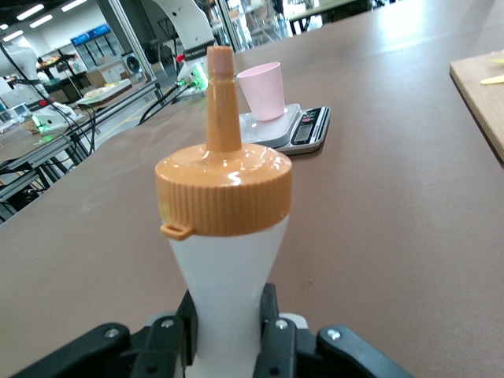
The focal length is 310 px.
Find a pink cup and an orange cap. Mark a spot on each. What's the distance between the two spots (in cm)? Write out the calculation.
Pink cup: pixel (261, 84), depth ≈ 49.2 cm
Orange cap: pixel (223, 187), depth ≈ 9.5 cm
Gap in the image plane ≈ 17.1 cm
Depth gap = 49.2 - 9.5 = 39.7 cm
Straight-line distance = sqrt(gap in the image plane^2 + depth gap^2) = sqrt(17.1^2 + 39.7^2) = 43.2 cm
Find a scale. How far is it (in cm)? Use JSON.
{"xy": [296, 133], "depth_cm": 49.8}
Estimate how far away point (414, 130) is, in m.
0.43
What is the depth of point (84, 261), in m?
0.42
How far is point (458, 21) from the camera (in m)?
0.82
